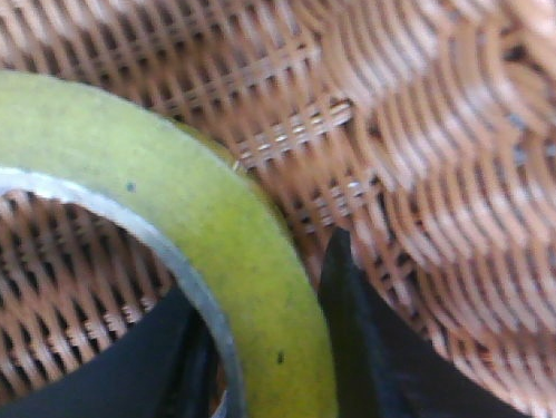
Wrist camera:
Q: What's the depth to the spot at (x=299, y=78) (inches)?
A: 5.8 inches
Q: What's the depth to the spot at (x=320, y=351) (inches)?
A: 3.8 inches
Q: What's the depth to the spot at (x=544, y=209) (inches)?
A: 4.1 inches
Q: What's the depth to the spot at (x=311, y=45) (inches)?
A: 5.7 inches
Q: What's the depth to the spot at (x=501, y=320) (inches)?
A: 5.0 inches
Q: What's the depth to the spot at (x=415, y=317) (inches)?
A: 5.8 inches
